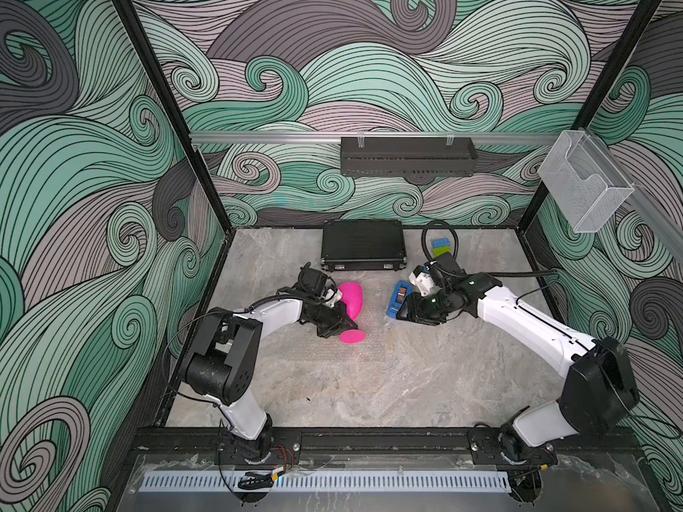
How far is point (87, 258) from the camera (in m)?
0.642
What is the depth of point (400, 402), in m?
0.820
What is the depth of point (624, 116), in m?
0.804
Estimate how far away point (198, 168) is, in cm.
103.9
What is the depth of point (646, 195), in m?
0.729
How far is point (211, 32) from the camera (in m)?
0.781
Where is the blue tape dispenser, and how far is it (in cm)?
(403, 289), 99.6 cm
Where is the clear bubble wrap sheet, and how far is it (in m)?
(305, 353), 0.896 m
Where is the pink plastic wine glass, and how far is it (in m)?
(352, 293), 0.934 m
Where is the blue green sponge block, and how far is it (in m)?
(440, 247), 1.152 m
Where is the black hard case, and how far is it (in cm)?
(376, 237), 116.9 cm
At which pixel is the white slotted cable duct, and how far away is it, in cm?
(290, 481), 71.1 cm
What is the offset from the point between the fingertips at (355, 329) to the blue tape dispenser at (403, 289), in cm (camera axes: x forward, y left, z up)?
10.5, -15.0, 10.2
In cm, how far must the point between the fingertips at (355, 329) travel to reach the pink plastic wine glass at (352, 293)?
10.7
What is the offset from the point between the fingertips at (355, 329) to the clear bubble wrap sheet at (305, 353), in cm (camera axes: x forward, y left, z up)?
0.5, 14.7, -7.3
